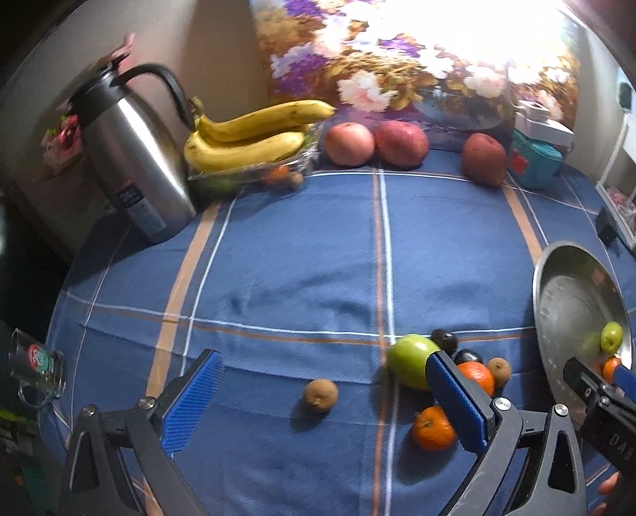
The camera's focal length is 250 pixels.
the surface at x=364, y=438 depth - 16 cm
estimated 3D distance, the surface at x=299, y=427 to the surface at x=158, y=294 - 23 cm
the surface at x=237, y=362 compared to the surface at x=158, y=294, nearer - the surface at x=237, y=362
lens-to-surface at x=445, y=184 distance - 29 cm
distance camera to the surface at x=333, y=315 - 22 cm
